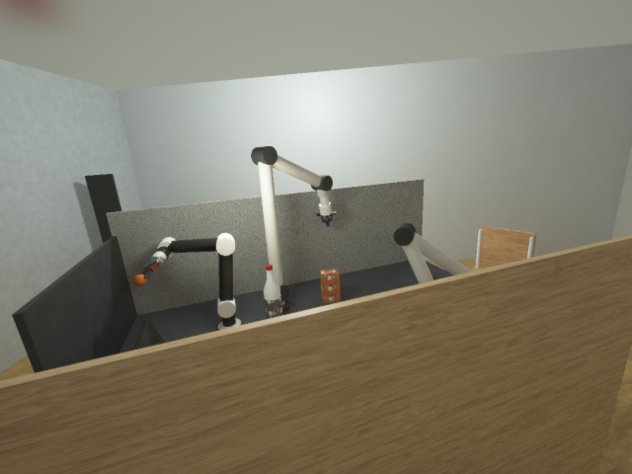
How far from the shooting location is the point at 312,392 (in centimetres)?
64.3

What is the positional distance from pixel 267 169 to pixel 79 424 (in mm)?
1047

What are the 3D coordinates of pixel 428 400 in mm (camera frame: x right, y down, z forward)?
(292, 426, 773)

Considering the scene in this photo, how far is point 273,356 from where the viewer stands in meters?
0.59

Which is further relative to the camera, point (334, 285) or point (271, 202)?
point (334, 285)

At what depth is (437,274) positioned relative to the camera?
6.035ft

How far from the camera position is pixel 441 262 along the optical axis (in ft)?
4.57

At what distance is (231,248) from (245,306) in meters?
0.47

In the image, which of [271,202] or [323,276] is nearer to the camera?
[271,202]

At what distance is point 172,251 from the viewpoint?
1.39 m

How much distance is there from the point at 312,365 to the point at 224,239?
0.77 metres

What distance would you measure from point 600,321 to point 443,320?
65.2 cm

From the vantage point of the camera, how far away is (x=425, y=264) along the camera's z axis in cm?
134.8

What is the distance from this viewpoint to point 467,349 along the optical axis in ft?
2.54

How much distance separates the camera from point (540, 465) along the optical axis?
105.3 centimetres

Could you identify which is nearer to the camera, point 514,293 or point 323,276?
point 514,293

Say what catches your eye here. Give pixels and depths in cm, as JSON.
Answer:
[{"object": "box", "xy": [330, 285], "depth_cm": 155.0}, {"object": "bottle", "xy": [272, 295], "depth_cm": 132.3}]

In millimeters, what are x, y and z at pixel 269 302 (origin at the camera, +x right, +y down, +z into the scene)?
(-211, 295, 1334)
